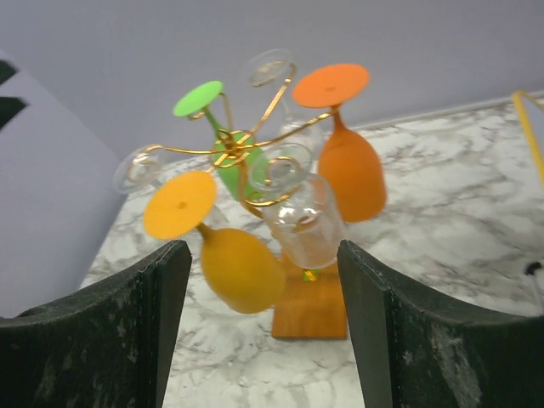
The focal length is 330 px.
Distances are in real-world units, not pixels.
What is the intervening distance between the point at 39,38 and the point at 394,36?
760mm

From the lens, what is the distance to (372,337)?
3.89 inches

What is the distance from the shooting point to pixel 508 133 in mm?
613

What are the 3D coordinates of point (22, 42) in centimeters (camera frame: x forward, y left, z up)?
(74.9, 57.4, 37.4)

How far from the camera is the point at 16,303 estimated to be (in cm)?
73.9

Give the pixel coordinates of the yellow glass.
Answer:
(240, 268)

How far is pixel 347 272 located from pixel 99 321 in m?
0.09

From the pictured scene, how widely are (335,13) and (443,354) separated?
661 millimetres

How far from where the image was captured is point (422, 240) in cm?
55.5

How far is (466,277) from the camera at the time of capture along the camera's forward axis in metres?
0.49

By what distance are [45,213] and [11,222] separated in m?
0.08

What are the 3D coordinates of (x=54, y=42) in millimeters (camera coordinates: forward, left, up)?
(737, 493, 368)

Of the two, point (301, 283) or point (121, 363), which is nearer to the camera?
point (121, 363)

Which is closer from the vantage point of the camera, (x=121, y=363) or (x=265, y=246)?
(x=121, y=363)

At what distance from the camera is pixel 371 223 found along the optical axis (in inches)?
24.14

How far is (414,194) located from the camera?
0.61m

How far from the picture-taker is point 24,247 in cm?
76.6
